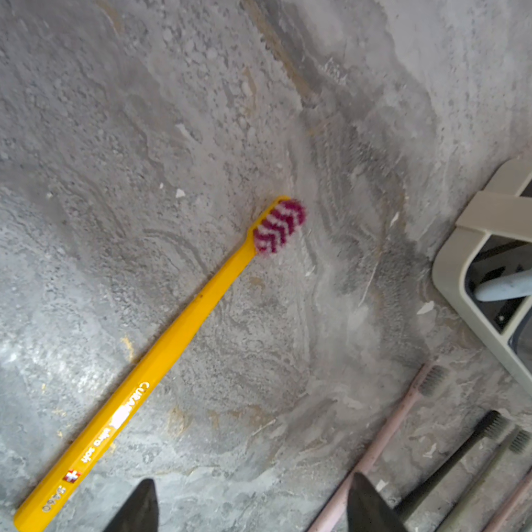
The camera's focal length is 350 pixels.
fingertips to the yellow plastic toothbrush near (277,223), forward component along the gripper's axis only (centimeters)? Leave out the unit.
7.5
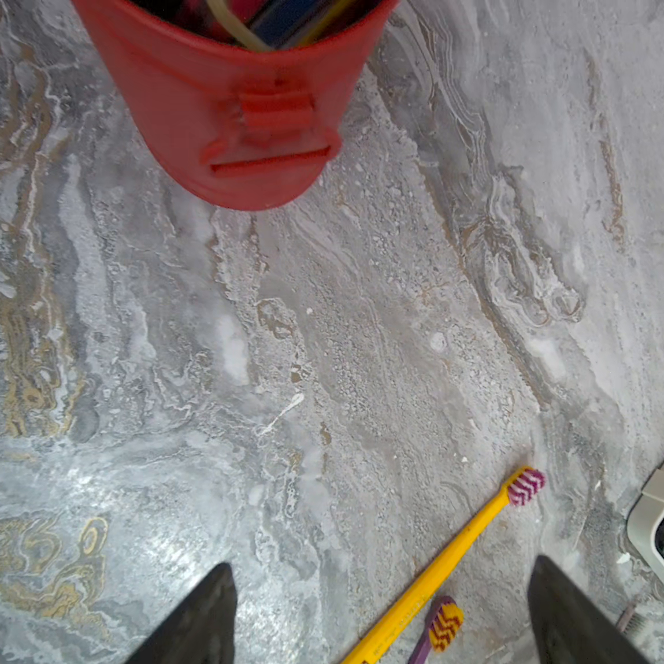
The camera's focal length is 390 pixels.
fingertips to the yellow plastic toothbrush near (525,482), forward component along the gripper's axis only (centimeters)? Leave out the unit.
11.6
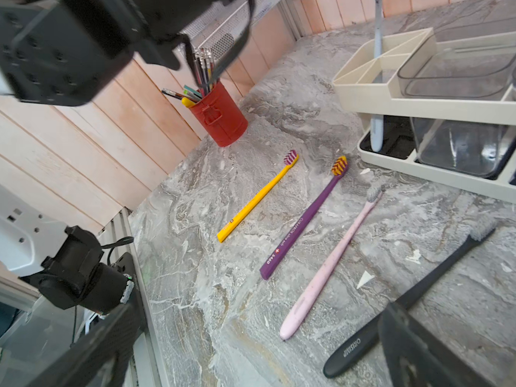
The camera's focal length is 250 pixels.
fingertips to the purple toothbrush near (340,165), forward component along the gripper's axis only (centimeters)? Leave out the unit.
24.9
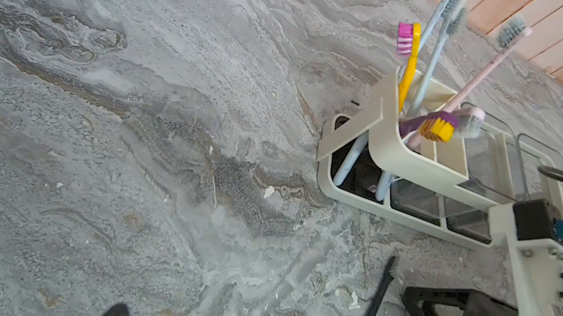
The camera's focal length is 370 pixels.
fingertips to the yellow brush near (412,62), forward component along the gripper's axis only (centimeters)? Leave out the unit.
18.8
